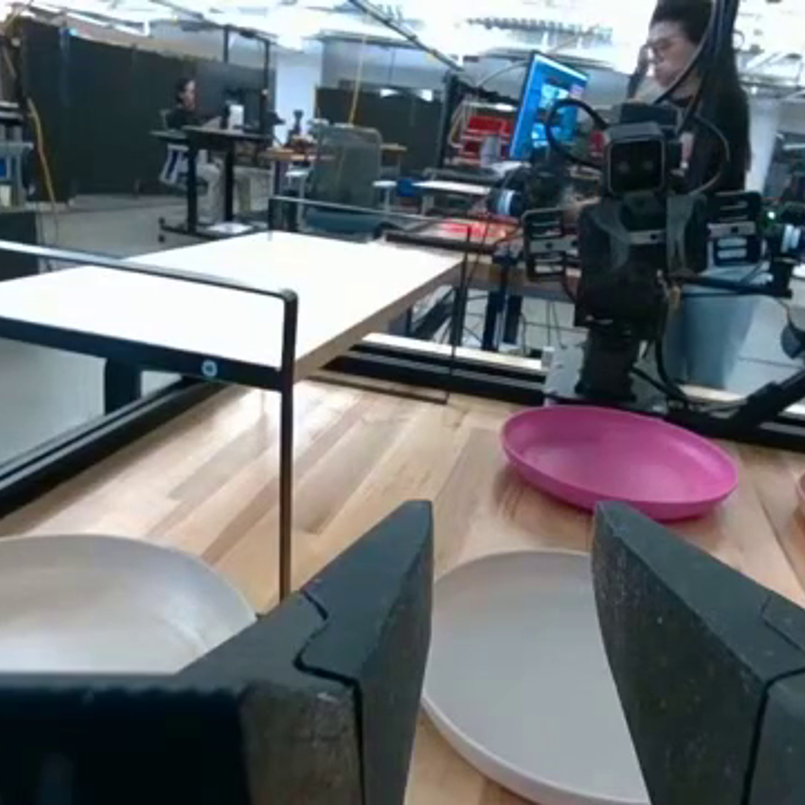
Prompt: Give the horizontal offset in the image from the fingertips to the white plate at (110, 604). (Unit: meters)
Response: Should be 0.191 m left.

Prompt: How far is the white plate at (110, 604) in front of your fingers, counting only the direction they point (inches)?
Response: About 8.7 in, forward only.

